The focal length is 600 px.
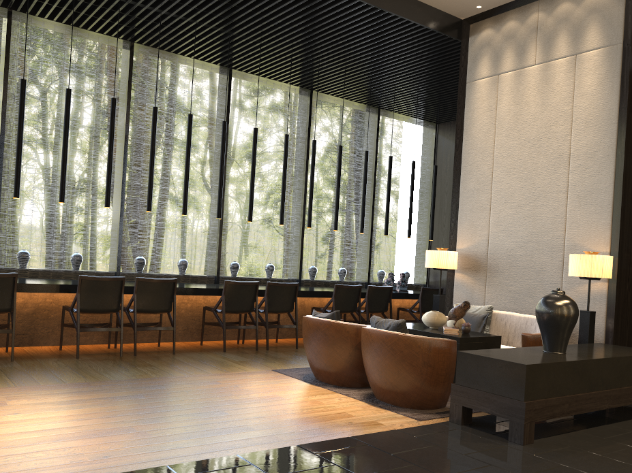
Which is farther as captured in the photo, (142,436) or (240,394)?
(240,394)

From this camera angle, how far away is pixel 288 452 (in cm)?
337

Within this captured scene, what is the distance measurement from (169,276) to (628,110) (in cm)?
615

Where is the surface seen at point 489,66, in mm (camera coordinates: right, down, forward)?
(2029, -1993, 7138)

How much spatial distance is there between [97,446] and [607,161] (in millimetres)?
5138

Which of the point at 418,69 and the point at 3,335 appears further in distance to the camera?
the point at 418,69

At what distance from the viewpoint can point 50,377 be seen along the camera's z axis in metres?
5.02

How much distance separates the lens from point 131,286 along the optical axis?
6787mm

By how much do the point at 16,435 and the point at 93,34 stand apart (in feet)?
20.2

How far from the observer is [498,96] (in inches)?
275

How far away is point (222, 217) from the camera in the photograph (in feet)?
30.0

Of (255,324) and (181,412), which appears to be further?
(255,324)

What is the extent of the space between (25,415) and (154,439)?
99 centimetres

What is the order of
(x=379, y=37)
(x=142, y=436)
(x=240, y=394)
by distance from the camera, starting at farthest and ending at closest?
(x=379, y=37) → (x=240, y=394) → (x=142, y=436)

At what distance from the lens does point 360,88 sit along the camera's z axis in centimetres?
989

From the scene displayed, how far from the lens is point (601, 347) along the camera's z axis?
505 cm

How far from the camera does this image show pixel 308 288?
8982 millimetres

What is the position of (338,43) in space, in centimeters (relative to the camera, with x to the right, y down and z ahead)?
(29, -249, 788)

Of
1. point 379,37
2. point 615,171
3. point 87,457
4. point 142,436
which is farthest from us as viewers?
point 379,37

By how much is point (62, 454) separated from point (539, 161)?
536 centimetres

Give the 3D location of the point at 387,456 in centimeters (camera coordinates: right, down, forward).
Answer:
(41, 127, 341)

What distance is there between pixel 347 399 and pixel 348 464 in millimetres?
1592

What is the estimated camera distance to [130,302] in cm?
644
